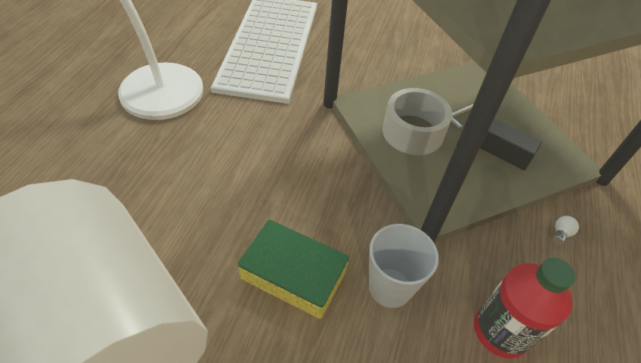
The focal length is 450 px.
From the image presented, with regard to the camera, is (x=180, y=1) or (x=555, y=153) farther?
(x=180, y=1)

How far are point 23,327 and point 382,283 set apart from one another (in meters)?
0.34

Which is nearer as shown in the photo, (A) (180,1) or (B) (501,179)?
(B) (501,179)

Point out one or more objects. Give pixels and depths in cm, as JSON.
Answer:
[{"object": "bottle", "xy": [525, 307], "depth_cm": 43.1}, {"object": "sponge", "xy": [293, 268], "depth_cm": 51.7}, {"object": "block", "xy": [510, 144], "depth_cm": 64.7}]

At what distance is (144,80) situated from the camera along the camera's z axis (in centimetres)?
73.4

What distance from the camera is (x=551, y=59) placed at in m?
0.39

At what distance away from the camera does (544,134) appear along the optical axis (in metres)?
0.71

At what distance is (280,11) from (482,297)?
0.65 metres

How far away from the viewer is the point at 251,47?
2.656 ft

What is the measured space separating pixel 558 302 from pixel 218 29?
0.73 m

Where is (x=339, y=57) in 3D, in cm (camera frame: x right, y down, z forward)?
(2.7, -18.3, 67.0)

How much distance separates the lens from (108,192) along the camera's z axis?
11.80 inches

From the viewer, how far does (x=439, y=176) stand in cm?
64.5

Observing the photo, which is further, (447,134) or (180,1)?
(180,1)

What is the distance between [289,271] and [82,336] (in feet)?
1.03

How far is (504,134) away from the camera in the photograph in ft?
2.15

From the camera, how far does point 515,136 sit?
25.74 inches

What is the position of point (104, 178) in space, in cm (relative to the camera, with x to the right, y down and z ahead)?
(-29.8, -0.4, 62.7)
